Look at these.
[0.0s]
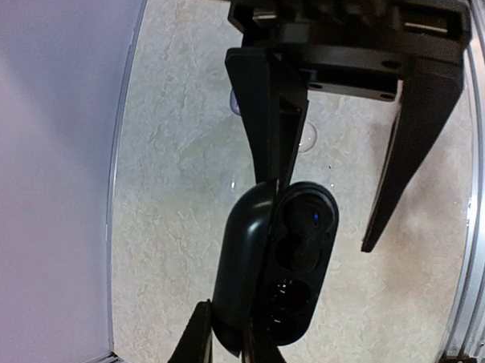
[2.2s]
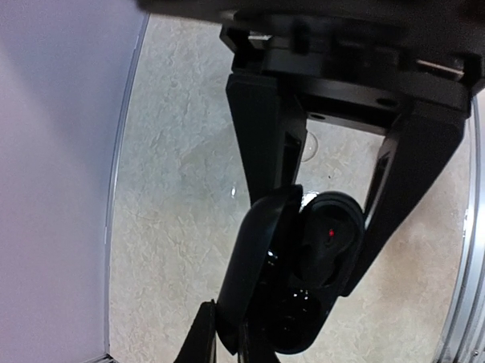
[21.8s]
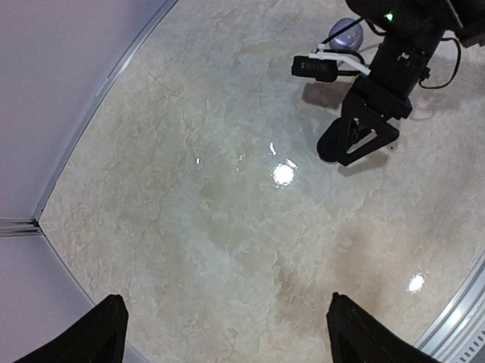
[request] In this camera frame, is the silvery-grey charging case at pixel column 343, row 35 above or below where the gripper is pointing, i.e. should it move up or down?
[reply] up
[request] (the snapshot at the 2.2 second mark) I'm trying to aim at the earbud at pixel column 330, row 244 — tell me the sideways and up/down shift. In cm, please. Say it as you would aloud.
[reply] right three centimetres; up three centimetres
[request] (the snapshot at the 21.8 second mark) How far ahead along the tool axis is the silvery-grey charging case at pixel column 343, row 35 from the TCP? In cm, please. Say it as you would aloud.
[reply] thirty-four centimetres
